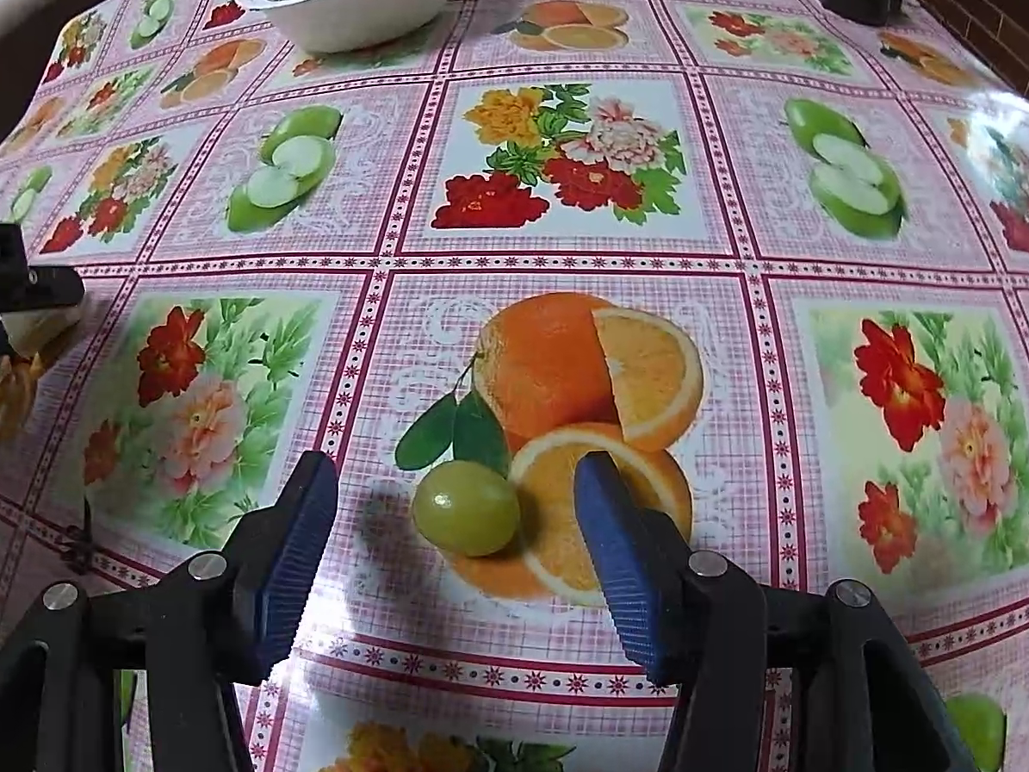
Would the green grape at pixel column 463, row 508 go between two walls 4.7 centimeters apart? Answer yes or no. yes
